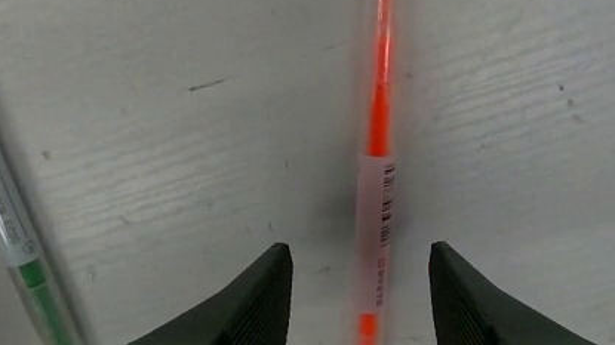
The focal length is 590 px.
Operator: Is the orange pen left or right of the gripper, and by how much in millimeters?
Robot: 4 right
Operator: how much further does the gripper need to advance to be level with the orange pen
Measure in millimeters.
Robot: 22
